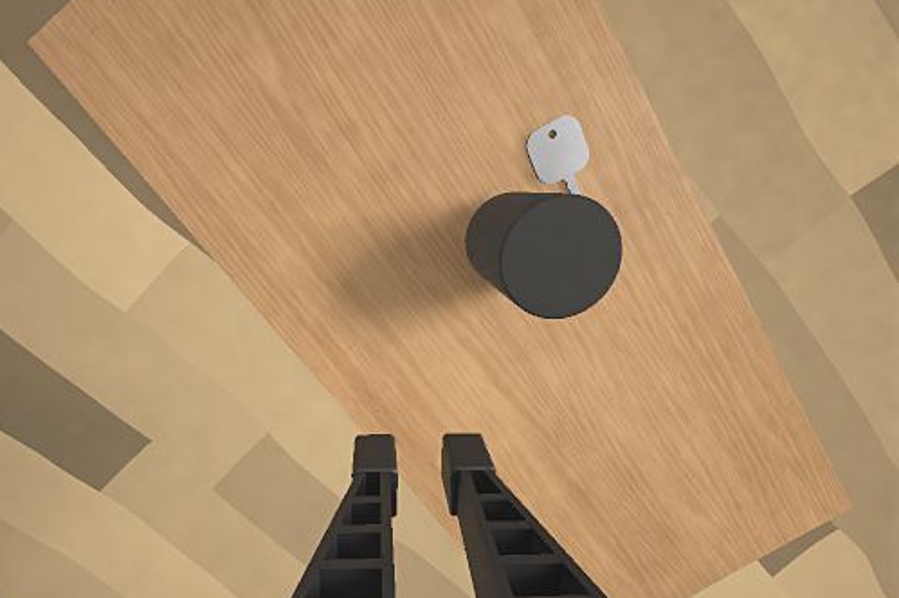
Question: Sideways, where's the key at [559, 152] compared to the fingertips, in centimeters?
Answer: Close to 8.1 cm right.

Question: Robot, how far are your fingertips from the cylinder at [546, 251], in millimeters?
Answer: I'd put it at 102 mm.

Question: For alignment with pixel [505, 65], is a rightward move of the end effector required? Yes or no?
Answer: yes

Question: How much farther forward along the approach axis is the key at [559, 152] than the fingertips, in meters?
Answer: 0.146 m.

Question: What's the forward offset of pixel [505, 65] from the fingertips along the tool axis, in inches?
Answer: Pixel [505, 65]: 5.9 in.

